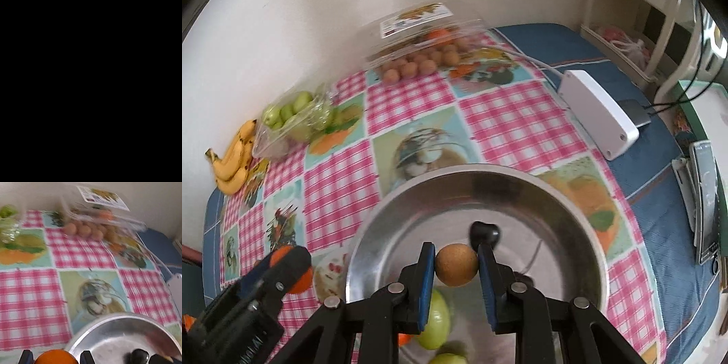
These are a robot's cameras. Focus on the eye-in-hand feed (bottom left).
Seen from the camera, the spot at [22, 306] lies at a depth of 0.211 meters.
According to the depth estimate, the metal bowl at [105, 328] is 0.215 meters from the camera.
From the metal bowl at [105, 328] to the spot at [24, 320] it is 0.111 meters.
